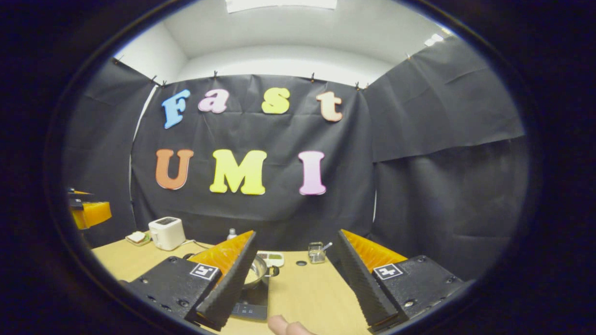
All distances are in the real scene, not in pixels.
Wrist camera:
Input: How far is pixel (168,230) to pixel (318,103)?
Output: ~138 cm
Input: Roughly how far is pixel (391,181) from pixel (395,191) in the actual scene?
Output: ~7 cm
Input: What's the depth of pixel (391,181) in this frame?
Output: ~82 cm
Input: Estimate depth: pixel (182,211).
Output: ~80 cm
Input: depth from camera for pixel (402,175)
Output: ~74 cm
